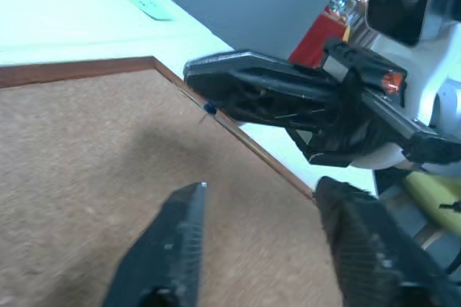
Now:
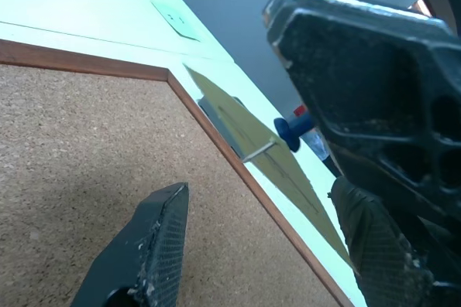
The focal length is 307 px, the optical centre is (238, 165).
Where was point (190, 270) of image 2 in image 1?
[211, 218]
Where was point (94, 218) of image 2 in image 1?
[128, 191]
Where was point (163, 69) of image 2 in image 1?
[149, 58]
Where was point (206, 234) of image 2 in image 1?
[219, 190]
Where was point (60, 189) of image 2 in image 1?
[97, 174]
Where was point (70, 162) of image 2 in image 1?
[97, 152]
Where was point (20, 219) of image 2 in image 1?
[77, 200]
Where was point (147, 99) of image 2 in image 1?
[142, 88]
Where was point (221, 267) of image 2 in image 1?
[237, 213]
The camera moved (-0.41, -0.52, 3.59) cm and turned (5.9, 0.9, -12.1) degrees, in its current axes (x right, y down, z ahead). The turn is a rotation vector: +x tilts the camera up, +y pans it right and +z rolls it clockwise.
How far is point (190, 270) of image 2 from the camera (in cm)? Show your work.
In image 1: (211, 218)
Lens distortion: small
With the camera's turn undone = (211, 218) rotated by (-5.9, -0.9, 12.1) degrees = (191, 244)
Parallax in y = 244 - 270 = -26 px
Pixels from centre = 244 - 165 = 79 px
Depth = (focal length * move down - pixels from centre * move ahead) / parallax = (307 * (-0.52) - 79 * 3.59) / (-26) = (-159.64 - 283.61) / (-26) = -443.25 / (-26) = 17.0 cm
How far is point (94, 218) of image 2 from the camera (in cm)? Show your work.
In image 1: (128, 191)
Lens distortion: small
With the camera's turn undone = (128, 191) rotated by (-5.9, -0.9, 12.1) degrees = (115, 199)
Parallax in x = 115 - 94 = 21 px
Pixels from centre = 115 - 238 = -123 px
Depth = (focal length * move right - pixels from centre * move ahead) / parallax = (307 * (-0.41) - (-123) * 3.59) / 21 = (-125.87 - (-441.57)) / 21 = 315.7 / 21 = 15.0 cm
